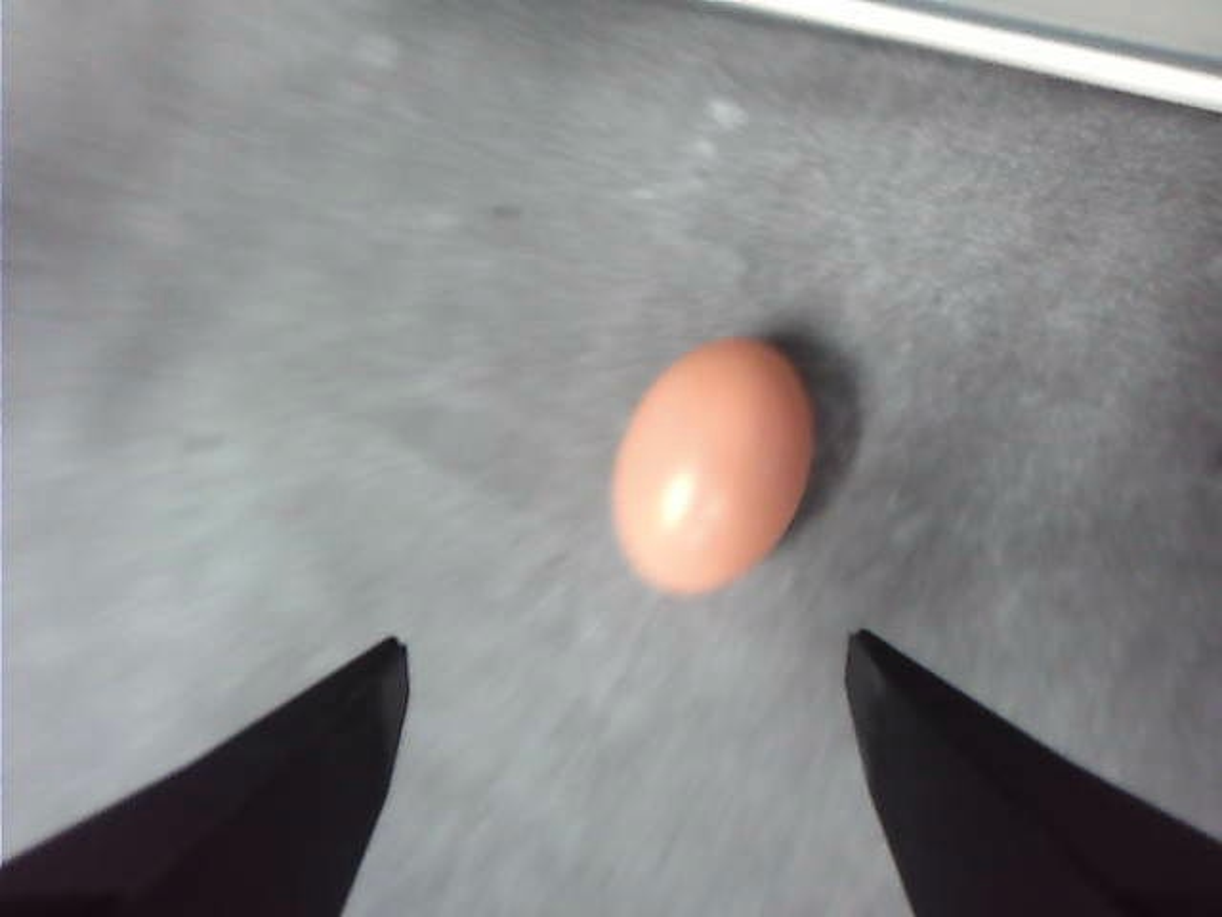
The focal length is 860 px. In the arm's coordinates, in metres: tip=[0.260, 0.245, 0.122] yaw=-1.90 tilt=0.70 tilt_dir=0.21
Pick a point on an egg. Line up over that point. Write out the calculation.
Egg: pixel (713, 467)
Spot straight below the gripper: (784, 656)
Offset right in the picture ≈ -0.006 m
Offset up in the picture ≈ 0.040 m
Picture right, in the arm's axes = (cos(yaw), sin(yaw)) = (cos(-1.90), sin(-1.90)) = (-0.323, -0.946)
Picture up, in the arm's axes = (-sin(yaw), cos(yaw)) = (0.946, -0.323)
Move = offset right × picture right + offset up × picture up = -0.006 × (-0.323, -0.946) + 0.040 × (0.946, -0.323) = (0.040, -0.007) m
New position = tip + move = (0.260, 0.245) + (0.040, -0.007) = (0.300, 0.238) m
Distance to move = √(0.040² + (-0.007)²) = 0.041 m
Lined up before moving (within 0.02 m)? 0.041 ≥ 0.02, so no
